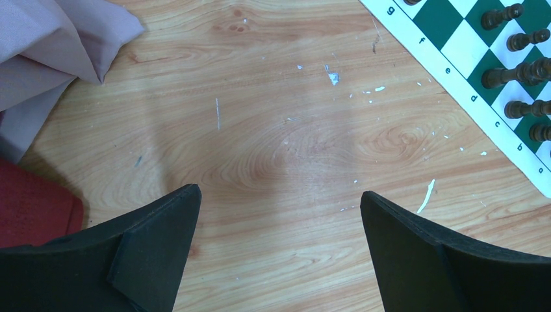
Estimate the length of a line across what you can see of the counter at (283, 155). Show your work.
Actual size ~ 39.2 cm
Endpoints: (26, 155), (503, 155)
Size in pixels = 503 - 26 = 477 px
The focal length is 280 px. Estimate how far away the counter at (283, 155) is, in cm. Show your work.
Distance from the camera = focal length * actual size / size in pixels = 280 * 39.2 / 477 = 23.0 cm
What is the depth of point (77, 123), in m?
0.185
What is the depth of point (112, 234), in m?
0.079
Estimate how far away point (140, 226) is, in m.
0.089
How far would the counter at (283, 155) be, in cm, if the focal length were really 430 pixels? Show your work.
Distance from the camera = focal length * actual size / size in pixels = 430 * 39.2 / 477 = 35.3 cm
